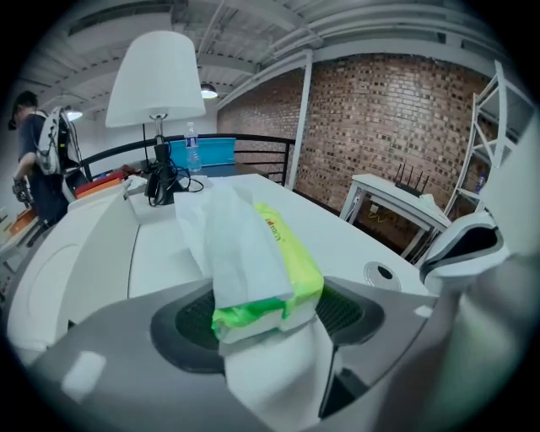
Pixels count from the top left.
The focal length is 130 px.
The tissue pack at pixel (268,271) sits 6.9 centimeters from the camera.
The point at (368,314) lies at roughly 3.9 centimeters from the camera.
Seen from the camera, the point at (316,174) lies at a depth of 192.0 centimeters.
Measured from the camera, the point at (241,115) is 322.5 centimeters away.
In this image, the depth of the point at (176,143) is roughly 50.3 centimeters.
